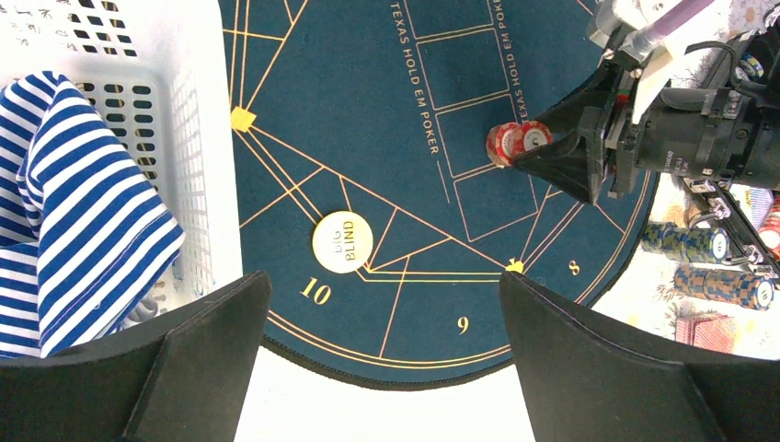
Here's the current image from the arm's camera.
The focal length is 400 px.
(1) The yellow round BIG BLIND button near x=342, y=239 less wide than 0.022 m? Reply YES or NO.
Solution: NO
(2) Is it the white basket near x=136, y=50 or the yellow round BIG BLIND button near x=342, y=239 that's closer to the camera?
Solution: The white basket
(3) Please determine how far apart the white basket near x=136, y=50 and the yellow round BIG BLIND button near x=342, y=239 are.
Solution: ~18.8 cm
